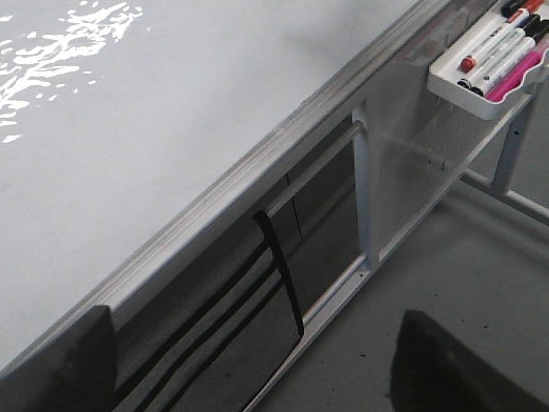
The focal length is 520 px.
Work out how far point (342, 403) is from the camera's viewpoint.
About 42.1 inches

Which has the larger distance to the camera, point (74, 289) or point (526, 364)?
Point (526, 364)

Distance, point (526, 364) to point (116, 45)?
About 41.4 inches

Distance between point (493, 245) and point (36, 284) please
About 44.6 inches

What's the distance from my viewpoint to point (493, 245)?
About 48.2 inches

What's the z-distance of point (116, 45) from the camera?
About 11.7 inches

